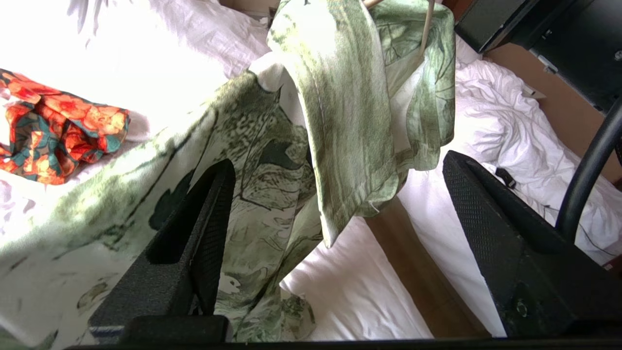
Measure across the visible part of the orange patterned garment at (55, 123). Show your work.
True size ~ 23.0 cm
Edges: (36, 181), (66, 92)
Size in the image = sqrt((66 - 36)**2 + (181 - 92)**2) = 94 px
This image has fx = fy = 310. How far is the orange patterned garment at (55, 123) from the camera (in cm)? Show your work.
Distance from the camera = focal length * true size / size in the image = 310 * 23.0 / 94 = 75.9 cm
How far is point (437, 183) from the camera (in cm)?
129.2
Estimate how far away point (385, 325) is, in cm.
73.6
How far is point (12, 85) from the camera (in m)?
0.729
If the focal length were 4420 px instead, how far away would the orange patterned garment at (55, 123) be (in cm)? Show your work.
Distance from the camera = focal length * true size / size in the image = 4420 * 23.0 / 94 = 1081.5 cm
